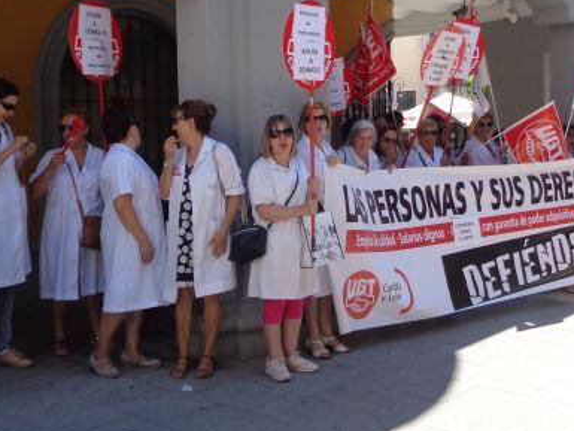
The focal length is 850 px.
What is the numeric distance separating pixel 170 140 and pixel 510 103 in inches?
362

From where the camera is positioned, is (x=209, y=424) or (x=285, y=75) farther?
(x=285, y=75)

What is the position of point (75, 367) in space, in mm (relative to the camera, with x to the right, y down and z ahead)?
(-1450, 1040, 5924)

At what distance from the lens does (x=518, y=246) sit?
24.6ft

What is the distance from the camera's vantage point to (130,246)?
18.3 ft

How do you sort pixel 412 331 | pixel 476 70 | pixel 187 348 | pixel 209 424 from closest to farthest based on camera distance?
1. pixel 209 424
2. pixel 187 348
3. pixel 412 331
4. pixel 476 70

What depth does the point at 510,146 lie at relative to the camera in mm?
7821

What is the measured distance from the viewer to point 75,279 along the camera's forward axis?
19.9 feet

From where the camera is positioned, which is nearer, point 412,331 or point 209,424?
point 209,424

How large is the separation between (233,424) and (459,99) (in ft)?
26.9

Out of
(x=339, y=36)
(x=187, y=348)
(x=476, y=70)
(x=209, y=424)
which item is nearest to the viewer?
(x=209, y=424)

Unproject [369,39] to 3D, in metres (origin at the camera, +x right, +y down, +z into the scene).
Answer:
(0.82, -1.76, 8.45)

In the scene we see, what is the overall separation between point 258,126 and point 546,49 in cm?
858

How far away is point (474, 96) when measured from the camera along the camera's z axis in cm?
1043

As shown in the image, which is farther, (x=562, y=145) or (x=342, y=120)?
(x=342, y=120)

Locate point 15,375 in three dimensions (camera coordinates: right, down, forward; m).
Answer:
(-1.81, 1.06, 5.76)

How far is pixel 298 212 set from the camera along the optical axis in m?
5.52

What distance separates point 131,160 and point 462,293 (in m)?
3.07

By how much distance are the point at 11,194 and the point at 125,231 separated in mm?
796

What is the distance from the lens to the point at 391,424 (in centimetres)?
474

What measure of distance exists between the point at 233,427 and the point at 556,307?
4.00 meters

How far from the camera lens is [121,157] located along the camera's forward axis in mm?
5427

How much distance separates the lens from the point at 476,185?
716 cm
